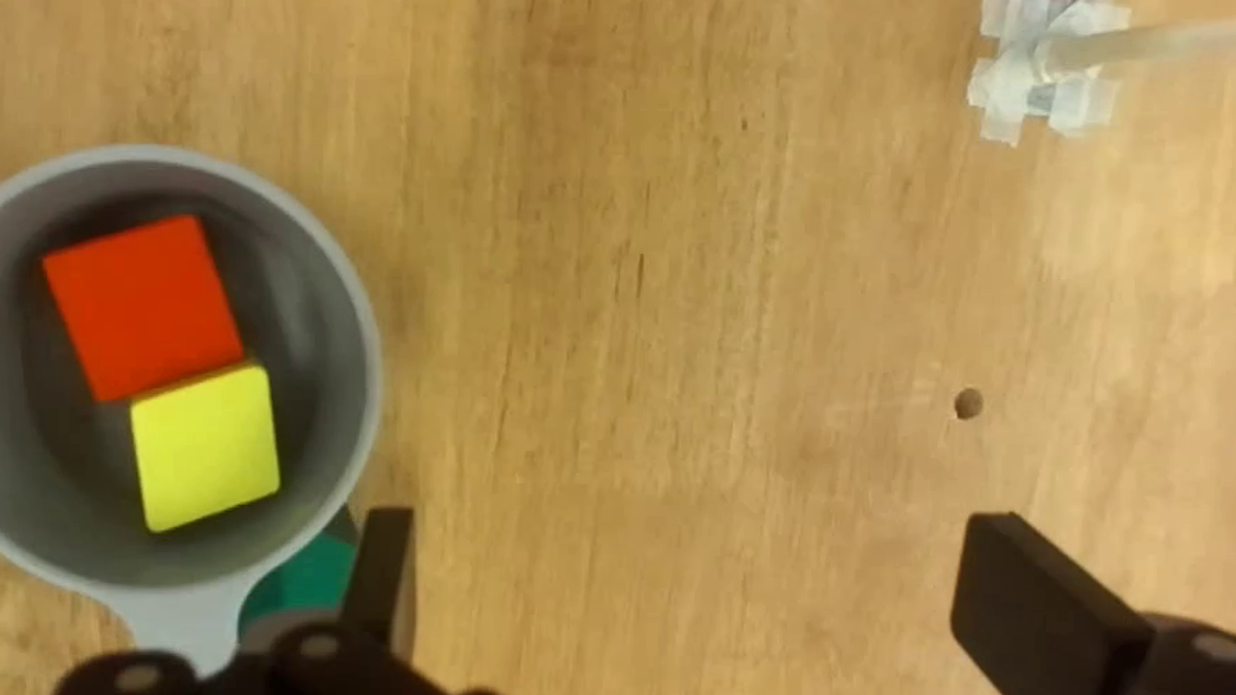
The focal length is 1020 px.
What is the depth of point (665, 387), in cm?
28.0
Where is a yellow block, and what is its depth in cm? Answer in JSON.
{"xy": [204, 426], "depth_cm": 21.4}
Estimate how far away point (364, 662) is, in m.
0.112
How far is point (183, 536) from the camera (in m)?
0.222
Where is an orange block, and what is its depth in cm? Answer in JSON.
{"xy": [131, 280], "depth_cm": 21.1}
